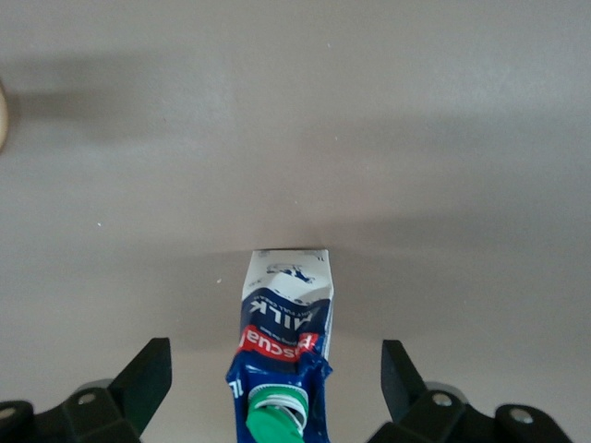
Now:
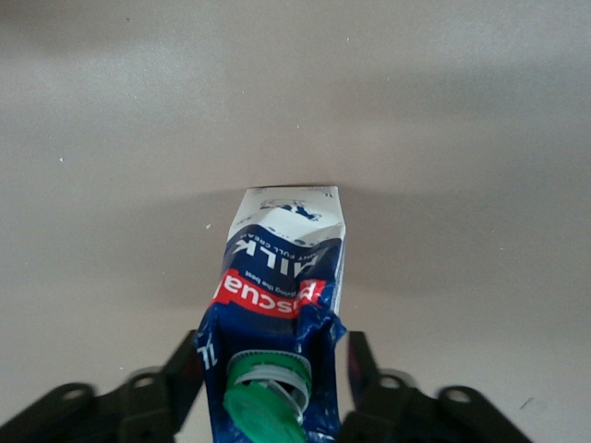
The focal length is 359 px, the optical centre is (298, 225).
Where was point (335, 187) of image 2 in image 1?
[326, 251]
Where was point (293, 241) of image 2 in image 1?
[293, 300]
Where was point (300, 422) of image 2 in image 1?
[301, 435]
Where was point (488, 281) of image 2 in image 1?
[455, 328]
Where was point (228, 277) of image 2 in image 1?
[249, 331]
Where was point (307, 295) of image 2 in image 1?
[305, 345]
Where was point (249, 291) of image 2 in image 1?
[264, 341]
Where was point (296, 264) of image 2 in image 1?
[296, 319]
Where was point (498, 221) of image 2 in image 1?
[460, 279]
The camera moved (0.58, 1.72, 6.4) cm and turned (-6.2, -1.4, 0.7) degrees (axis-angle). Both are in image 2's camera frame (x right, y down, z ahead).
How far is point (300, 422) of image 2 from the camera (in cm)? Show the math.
Same point in image 1: (301, 435)
Lens distortion: small
Without the rotation = (301, 435) rotated by (6.2, 1.4, -0.7) degrees = (312, 386)
Shift in y = 386 - 422 = -36 px
Pixels from centre = 386 - 225 = 161 px
Depth = (focal length · move down - pixels from centre · move ahead) / shift = (359 · 1.72 - 161 · 6.4) / (-36) = (617.48 - 1030.4) / (-36) = -412.92 / (-36) = 11.5 cm
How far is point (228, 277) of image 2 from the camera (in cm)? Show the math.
Same point in image 1: (249, 331)
Lens distortion: small
Without the rotation = (249, 331) rotated by (6.2, 1.4, -0.7) degrees = (260, 290)
Shift in x = 260 - 228 = 32 px
Pixels from centre = 260 - 298 = -38 px
Depth = (focal length · move right - pixels from centre · move ahead) / shift = (359 · 0.58 - (-38) · 6.4) / 32 = (208.22 - (-243.2)) / 32 = 451.42 / 32 = 14.1 cm
